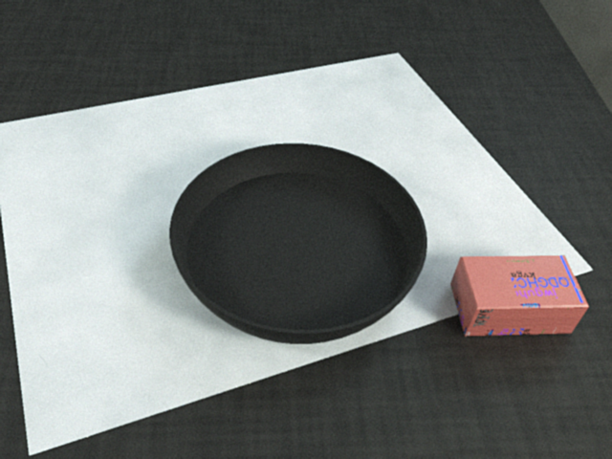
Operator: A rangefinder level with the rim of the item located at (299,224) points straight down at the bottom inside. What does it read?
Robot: Around 1.9cm
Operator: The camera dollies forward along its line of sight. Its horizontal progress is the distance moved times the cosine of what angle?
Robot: Around 47°
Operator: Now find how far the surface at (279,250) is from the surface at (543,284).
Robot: Around 14.6cm
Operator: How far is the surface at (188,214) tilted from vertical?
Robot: Around 21°
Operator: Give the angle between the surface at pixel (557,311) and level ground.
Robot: Around 88°
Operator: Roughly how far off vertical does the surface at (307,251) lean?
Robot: Around 90°
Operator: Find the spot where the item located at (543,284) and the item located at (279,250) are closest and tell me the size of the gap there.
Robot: Around 1.8cm
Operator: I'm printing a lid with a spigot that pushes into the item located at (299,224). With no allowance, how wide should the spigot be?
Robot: Around 14.1cm
